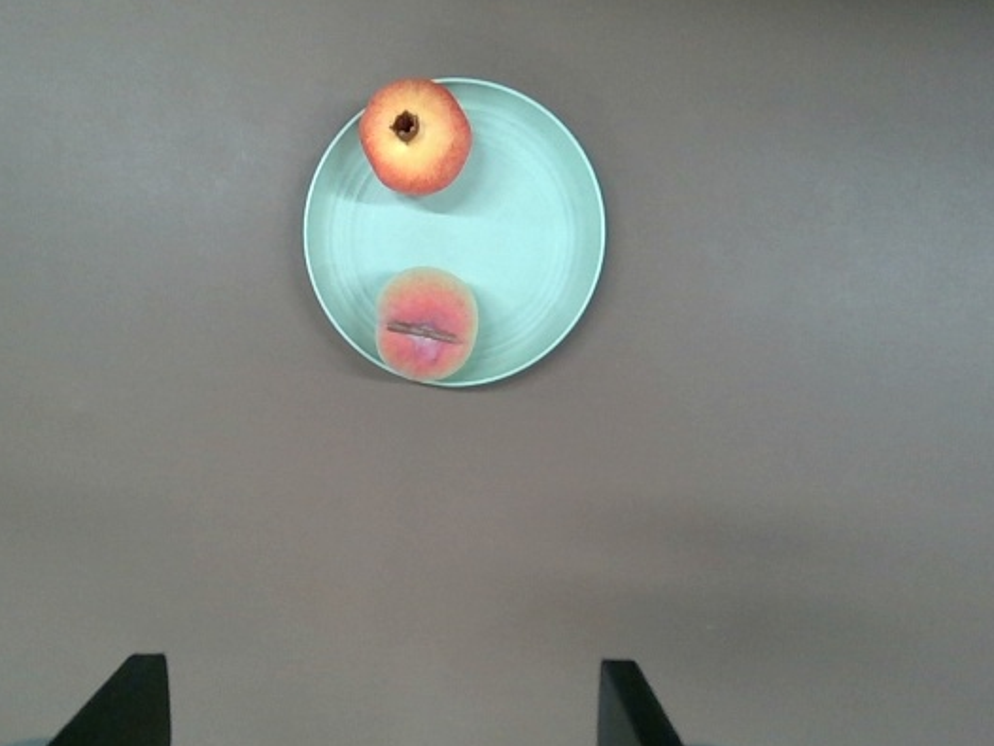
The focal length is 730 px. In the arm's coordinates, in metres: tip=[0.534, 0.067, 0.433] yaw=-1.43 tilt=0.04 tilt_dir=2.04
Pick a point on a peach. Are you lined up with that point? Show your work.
Peach: at (424, 306)
Spot straight below the gripper: (442, 413)
Gap right in the picture ≈ -0.010 m
Gap up in the picture ≈ 0.085 m
Picture right, in the arm's axes = (cos(yaw), sin(yaw)) = (cos(-1.43), sin(-1.43)) = (0.140, -0.990)
Picture up, in the arm's axes = (-sin(yaw), cos(yaw)) = (0.990, 0.140)
Move = gap right × picture right + gap up × picture up = -0.010 × (0.140, -0.990) + 0.085 × (0.990, 0.140) = (0.083, 0.022) m
New position = tip + move = (0.534, 0.067) + (0.083, 0.022) = (0.617, 0.089) m
Distance to move = √(0.083² + 0.022²) = 0.086 m
Lined up (within 0.02 m)? 0.086 ≥ 0.02, so no
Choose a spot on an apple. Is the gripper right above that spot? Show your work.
Apple: at (416, 133)
Spot straight below the gripper: (442, 413)
Gap right in the picture ≈ -0.012 m
Gap up in the picture ≈ 0.198 m
Picture right, in the arm's axes = (cos(yaw), sin(yaw)) = (cos(-1.43), sin(-1.43)) = (0.140, -0.990)
Picture up, in the arm's axes = (-sin(yaw), cos(yaw)) = (0.990, 0.140)
Move = gap right × picture right + gap up × picture up = -0.012 × (0.140, -0.990) + 0.198 × (0.990, 0.140) = (0.194, 0.040) m
New position = tip + move = (0.534, 0.067) + (0.194, 0.040) = (0.728, 0.107) m
Distance to move = √(0.194² + 0.040²) = 0.198 m
Lined up (within 0.02 m)? 0.198 ≥ 0.02, so no
